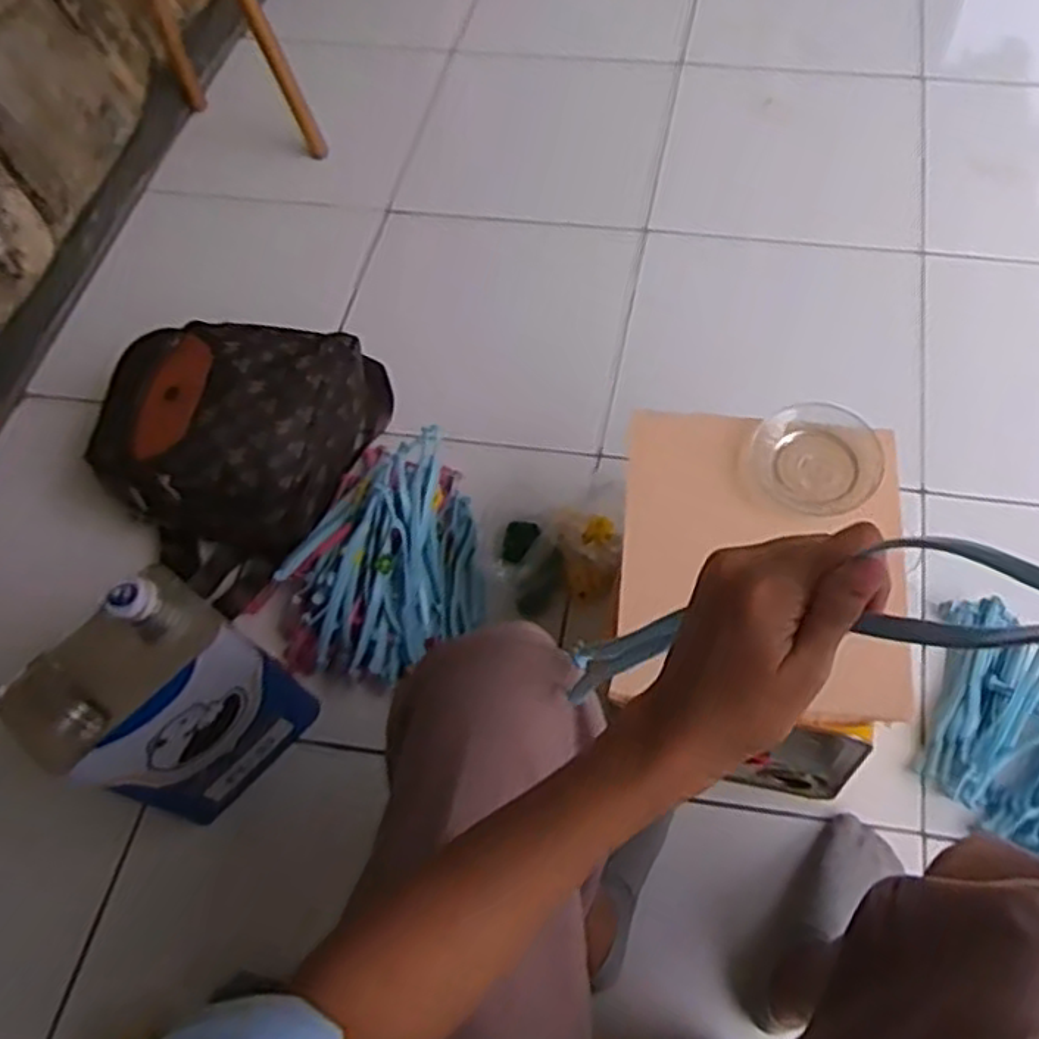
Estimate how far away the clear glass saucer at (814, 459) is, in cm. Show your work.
Opposite edges: (742, 461), (885, 462)
Actual size: about 12.9 cm
Apparent size = sqrt((885 - 742)^2 + (462 - 461)^2) = 143 px
Focal length: about 870 px
Distance from the camera = focal length * actual size / apparent size = 870 * 12.9 / 143 = 78.5 cm
